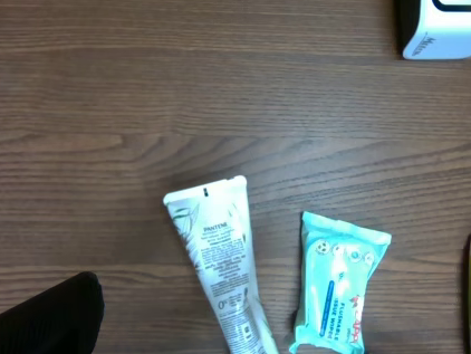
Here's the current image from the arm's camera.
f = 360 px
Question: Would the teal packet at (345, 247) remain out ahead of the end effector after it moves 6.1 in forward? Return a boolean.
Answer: true

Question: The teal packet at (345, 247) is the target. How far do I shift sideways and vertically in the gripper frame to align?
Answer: 0.057 m to the right, 0.150 m down

